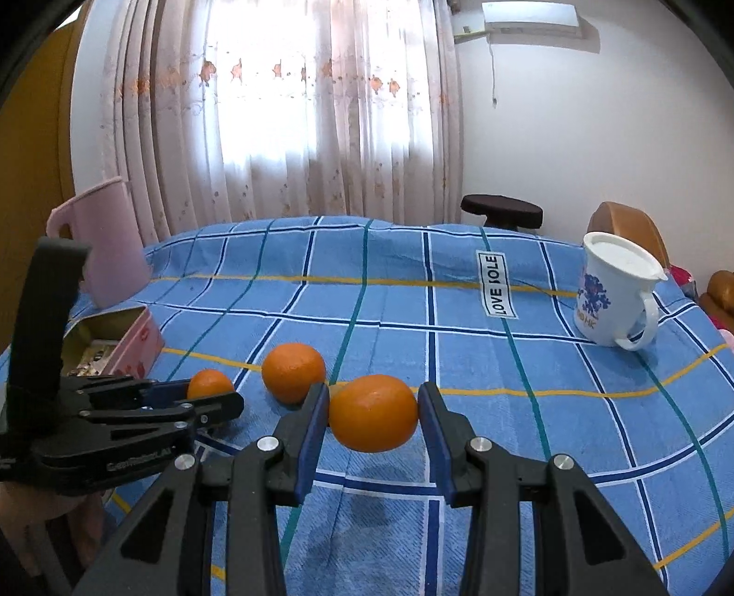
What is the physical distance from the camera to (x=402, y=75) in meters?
1.452

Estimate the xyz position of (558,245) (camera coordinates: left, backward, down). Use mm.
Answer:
(-253, -312, -73)

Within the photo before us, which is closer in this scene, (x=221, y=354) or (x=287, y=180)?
(x=221, y=354)

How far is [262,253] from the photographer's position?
391 mm

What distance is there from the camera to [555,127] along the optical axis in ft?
5.105

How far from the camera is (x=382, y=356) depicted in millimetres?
233

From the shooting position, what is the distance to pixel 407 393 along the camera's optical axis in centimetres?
11.4

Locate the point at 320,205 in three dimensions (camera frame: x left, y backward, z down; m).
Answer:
(0.241, -1.406, -0.478)

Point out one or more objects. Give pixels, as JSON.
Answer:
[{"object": "pink pitcher", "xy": [106, 242]}]

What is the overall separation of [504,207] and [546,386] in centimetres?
183.9

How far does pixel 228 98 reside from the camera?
85.8 centimetres

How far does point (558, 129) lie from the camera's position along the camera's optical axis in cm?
154.4

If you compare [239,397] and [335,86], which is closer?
[239,397]

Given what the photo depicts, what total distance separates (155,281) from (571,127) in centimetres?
254.2

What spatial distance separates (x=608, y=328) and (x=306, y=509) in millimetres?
303

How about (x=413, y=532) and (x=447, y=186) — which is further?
(x=447, y=186)

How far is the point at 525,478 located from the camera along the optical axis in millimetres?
60
